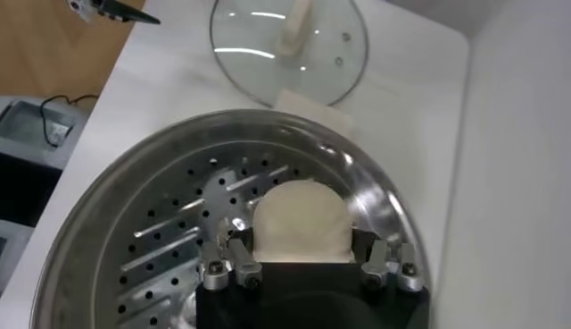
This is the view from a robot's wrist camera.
### Distance to the spot at (111, 48) exceeds distance to the spot at (299, 294) by how much?
Just about 102.5 centimetres.

### Find the depth of the spot at (541, 80).
The camera is 41.2 centimetres from the spot at (541, 80).

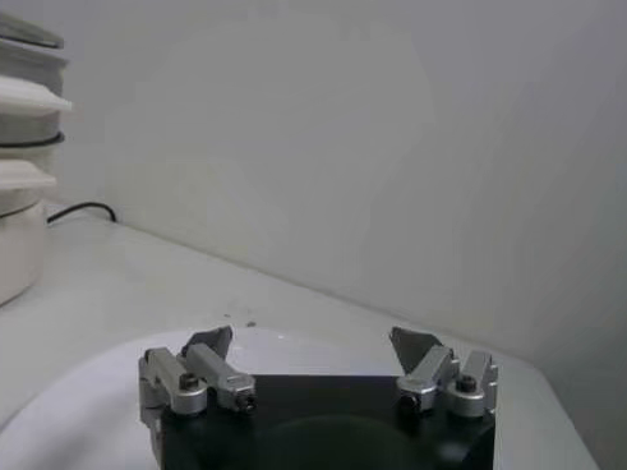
### Find the depth of the spot at (86, 86).
The camera is 61.6 centimetres from the spot at (86, 86).

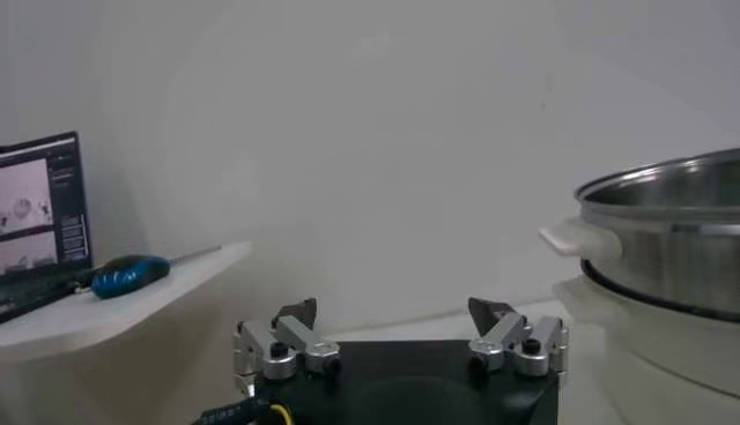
### Find the depth of the spot at (91, 220).
The camera is 75.2 centimetres from the spot at (91, 220).

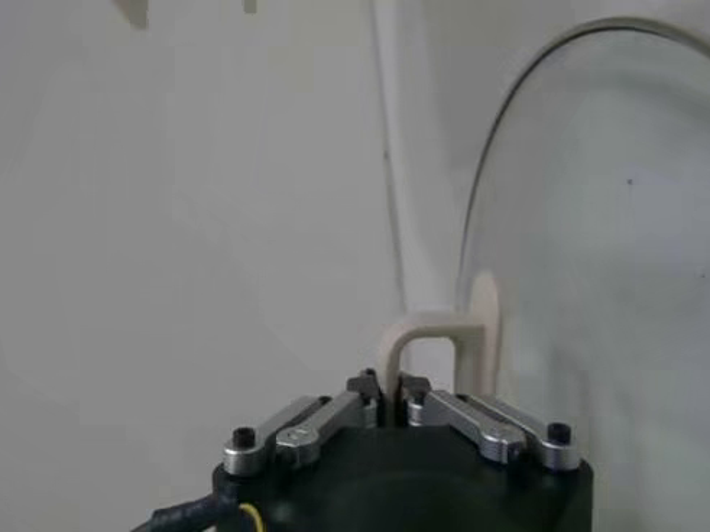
### Find the depth of the spot at (401, 41).
The camera is 43.0 centimetres from the spot at (401, 41).

